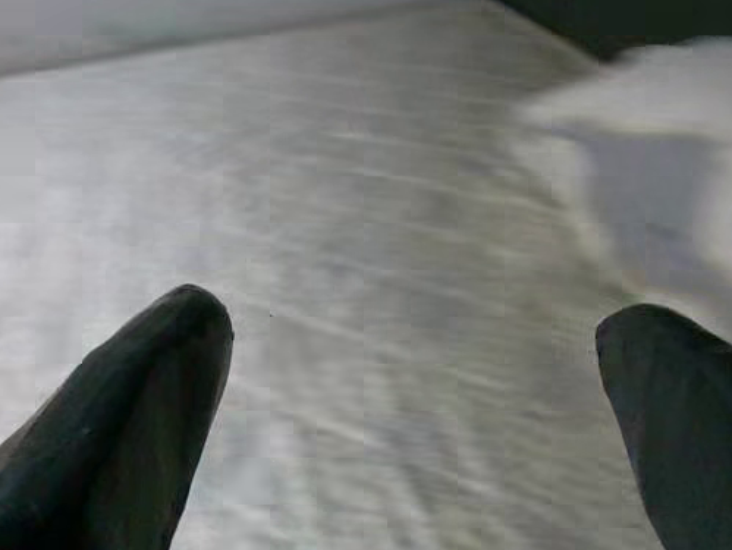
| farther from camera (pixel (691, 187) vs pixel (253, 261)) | pixel (253, 261) |
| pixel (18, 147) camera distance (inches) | 37.8 |
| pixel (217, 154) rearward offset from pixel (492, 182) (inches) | 4.6 |
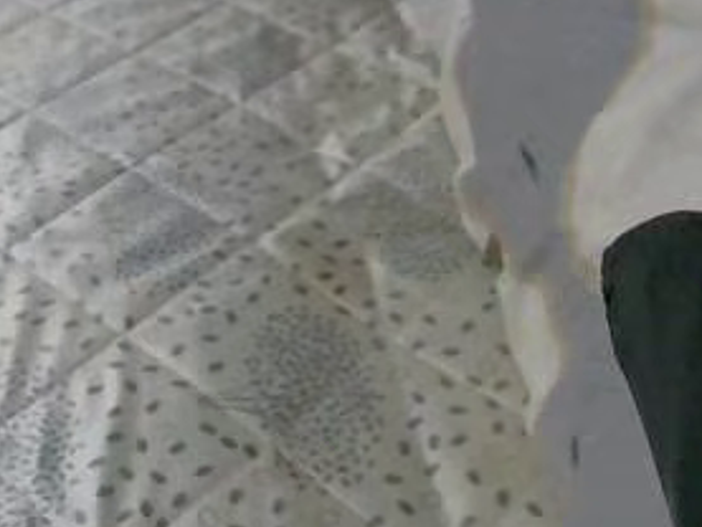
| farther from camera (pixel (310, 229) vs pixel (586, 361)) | pixel (310, 229) |
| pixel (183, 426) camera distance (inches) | 19.4 |
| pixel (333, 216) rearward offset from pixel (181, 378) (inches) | 3.7 |
